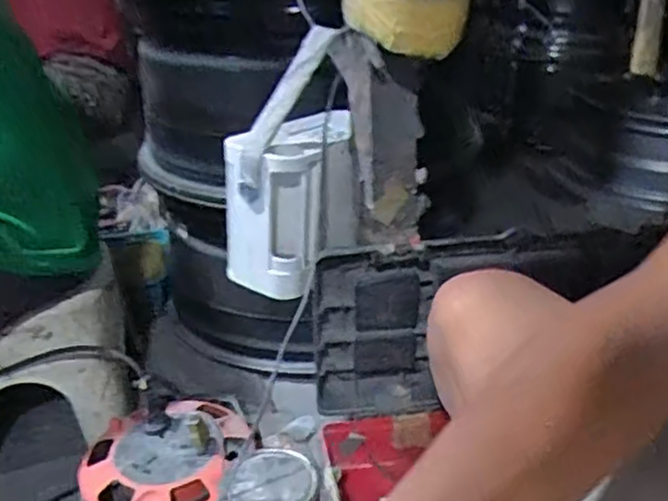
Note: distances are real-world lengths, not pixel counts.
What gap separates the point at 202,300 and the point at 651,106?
905 millimetres

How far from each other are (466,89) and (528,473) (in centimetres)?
111.9

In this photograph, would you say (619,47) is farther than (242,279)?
Yes

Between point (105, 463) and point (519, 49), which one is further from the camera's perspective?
point (519, 49)

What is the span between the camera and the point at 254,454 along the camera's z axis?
0.73 metres

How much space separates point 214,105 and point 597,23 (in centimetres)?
93.7

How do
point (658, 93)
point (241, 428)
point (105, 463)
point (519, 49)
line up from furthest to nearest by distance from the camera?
1. point (519, 49)
2. point (658, 93)
3. point (241, 428)
4. point (105, 463)

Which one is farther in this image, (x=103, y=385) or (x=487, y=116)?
(x=487, y=116)

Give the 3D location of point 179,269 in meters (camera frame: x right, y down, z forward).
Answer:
(-0.242, 0.030, 1.084)

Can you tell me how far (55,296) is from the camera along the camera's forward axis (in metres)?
0.80

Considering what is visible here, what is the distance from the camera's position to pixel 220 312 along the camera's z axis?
1.05 meters

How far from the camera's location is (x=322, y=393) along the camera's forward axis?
2.466ft

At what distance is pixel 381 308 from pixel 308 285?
7.9cm

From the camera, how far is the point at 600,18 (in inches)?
56.61

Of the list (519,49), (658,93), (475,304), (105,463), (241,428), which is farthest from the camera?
(519,49)

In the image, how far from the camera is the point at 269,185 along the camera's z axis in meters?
0.66

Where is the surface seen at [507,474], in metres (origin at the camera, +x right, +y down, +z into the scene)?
(0.090, 0.116, 0.358)

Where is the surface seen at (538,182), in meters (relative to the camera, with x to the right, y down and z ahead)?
(0.394, -0.131, 1.336)

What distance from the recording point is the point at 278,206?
2.253 ft

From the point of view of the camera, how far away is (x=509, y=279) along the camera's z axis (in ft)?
1.76

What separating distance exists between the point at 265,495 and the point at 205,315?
0.43 metres

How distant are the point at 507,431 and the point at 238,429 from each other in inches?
21.85

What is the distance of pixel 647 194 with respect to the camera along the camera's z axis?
125.2 cm
